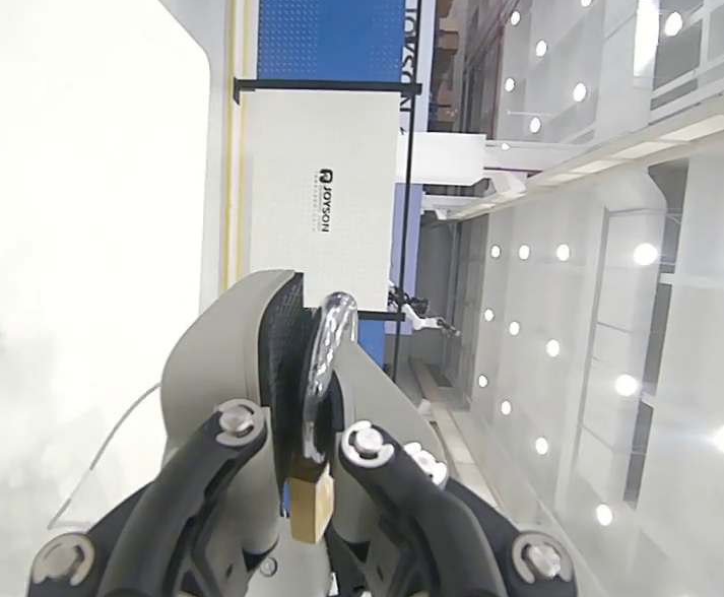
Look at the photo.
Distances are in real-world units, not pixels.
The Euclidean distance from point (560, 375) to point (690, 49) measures 389cm.
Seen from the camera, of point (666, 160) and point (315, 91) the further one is point (666, 160).
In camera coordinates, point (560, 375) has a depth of 665cm.
